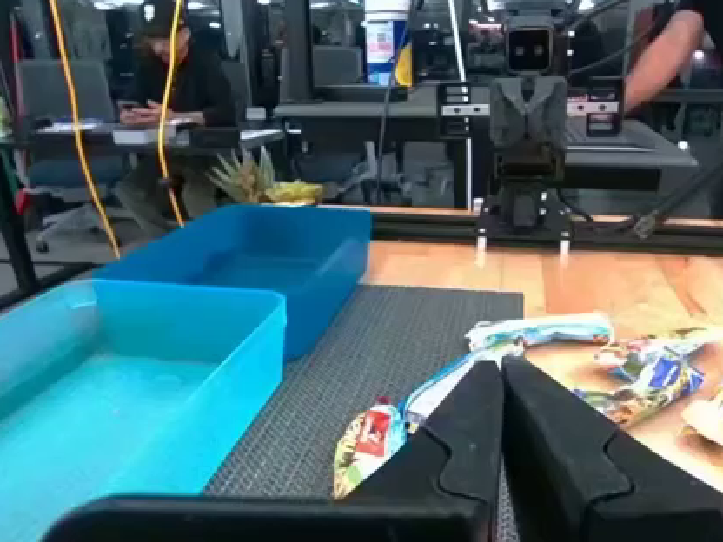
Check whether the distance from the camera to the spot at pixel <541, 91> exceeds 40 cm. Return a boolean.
True

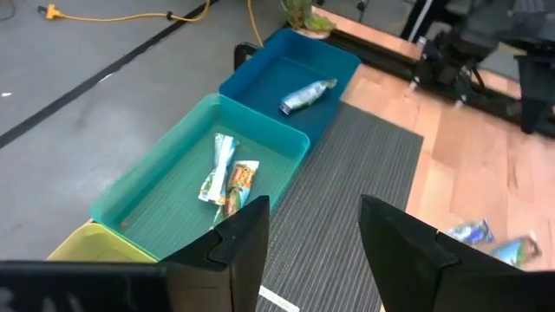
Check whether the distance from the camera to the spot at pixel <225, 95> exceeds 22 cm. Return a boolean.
True

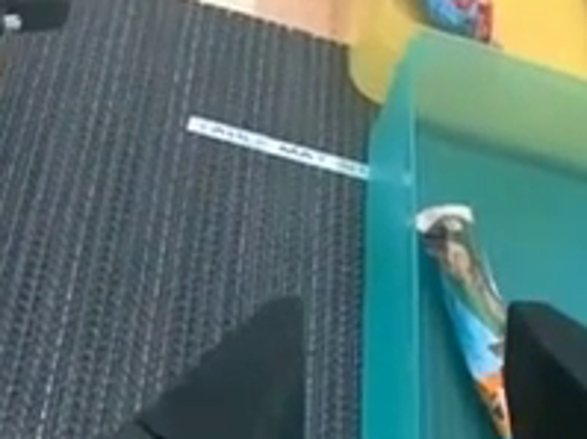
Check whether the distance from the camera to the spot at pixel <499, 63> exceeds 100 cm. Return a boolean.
False

